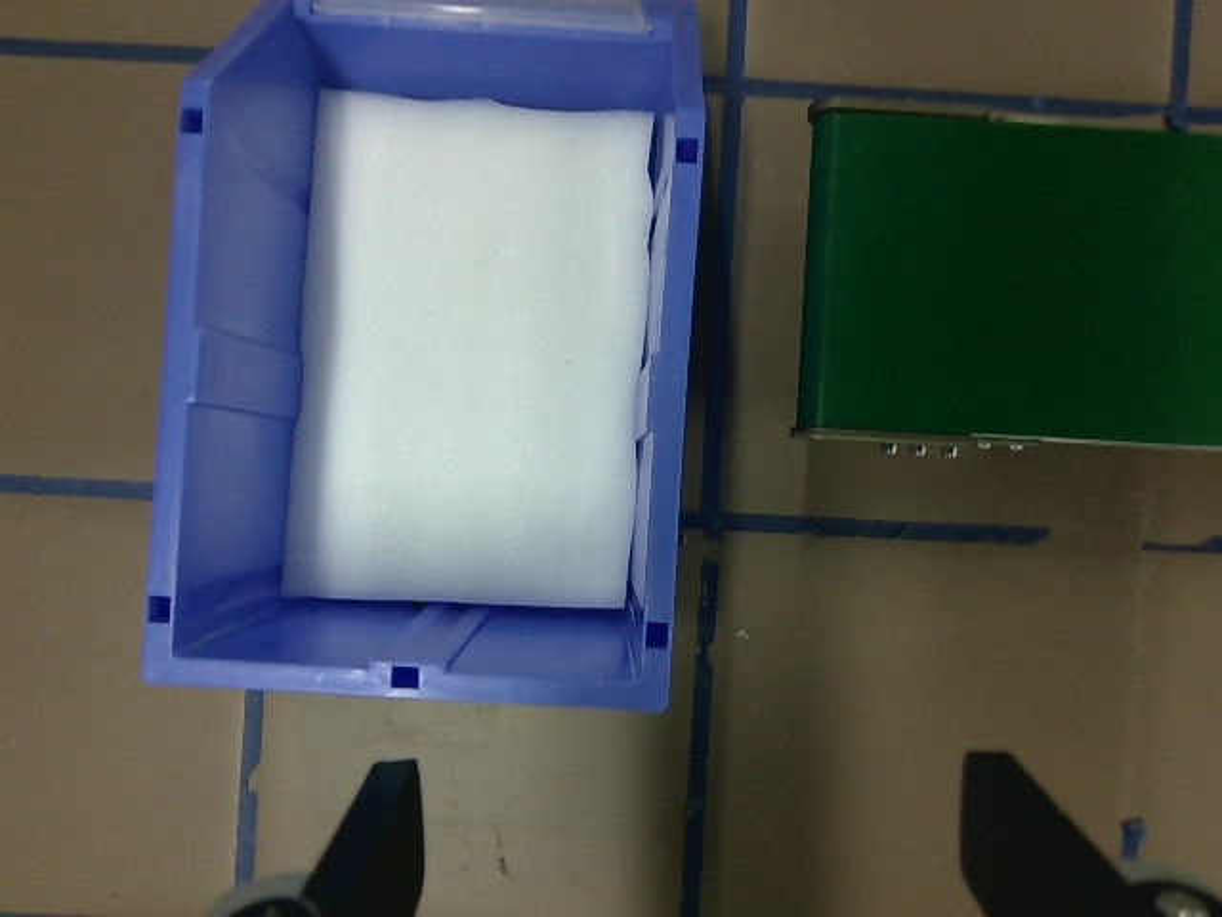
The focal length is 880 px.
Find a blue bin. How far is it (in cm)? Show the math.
Position in the image: (222, 629)
Edge pixels: (169, 326), (686, 358)
Apparent size = sqrt((686 - 169)**2 + (358 - 326)**2) = 518 px
True size ~ 19.9 cm
Depth = focal length * true size / apparent size = 880 * 19.9 / 518 = 33.8 cm
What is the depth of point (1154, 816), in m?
0.481
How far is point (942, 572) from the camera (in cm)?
47.9
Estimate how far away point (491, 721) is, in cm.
47.9
